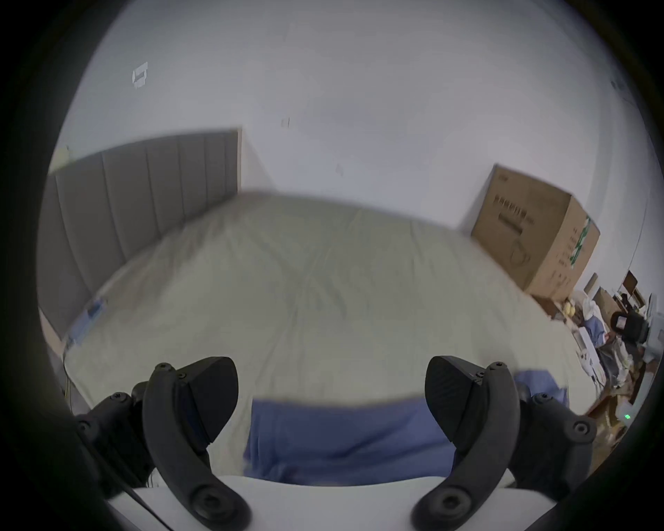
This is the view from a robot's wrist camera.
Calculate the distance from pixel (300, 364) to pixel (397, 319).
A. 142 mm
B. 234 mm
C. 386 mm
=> B.
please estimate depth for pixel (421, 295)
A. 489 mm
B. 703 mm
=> A.
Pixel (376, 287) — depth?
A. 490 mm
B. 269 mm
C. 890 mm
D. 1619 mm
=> A.
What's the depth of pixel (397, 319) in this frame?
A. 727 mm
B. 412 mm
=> B.
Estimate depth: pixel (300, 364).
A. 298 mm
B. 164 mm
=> A.
